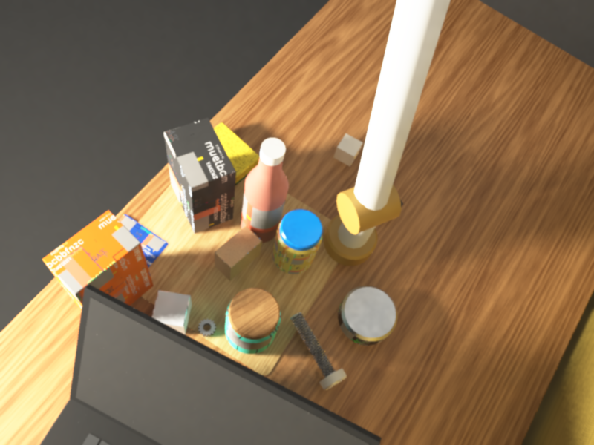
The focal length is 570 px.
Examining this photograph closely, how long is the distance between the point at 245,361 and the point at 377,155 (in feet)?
1.168

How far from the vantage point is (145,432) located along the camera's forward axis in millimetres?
743

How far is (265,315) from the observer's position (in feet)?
2.485

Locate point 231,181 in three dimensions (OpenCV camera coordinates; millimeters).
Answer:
(-91, -57, 796)

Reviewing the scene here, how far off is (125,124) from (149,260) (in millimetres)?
1197

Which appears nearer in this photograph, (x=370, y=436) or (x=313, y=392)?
(x=370, y=436)

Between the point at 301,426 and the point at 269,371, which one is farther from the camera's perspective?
the point at 269,371

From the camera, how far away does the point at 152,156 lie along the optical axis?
1.902 metres

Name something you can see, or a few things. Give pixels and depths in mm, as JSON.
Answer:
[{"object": "block", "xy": [173, 309], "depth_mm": 794}, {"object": "box", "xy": [102, 262], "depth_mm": 685}, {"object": "gear", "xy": [205, 323], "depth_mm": 829}]

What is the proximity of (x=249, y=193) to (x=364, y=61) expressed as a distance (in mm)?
450

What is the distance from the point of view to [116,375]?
2.287 feet

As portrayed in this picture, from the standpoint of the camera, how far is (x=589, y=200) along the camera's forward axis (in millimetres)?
1020

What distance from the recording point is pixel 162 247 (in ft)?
2.879

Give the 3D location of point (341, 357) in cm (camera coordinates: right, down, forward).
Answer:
(6.6, 19.9, 84.5)

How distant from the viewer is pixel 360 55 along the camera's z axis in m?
1.093

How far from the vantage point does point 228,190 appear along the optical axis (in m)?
0.816

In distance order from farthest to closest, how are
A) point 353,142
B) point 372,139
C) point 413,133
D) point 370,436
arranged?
point 413,133
point 353,142
point 372,139
point 370,436

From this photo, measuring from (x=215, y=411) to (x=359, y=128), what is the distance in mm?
563
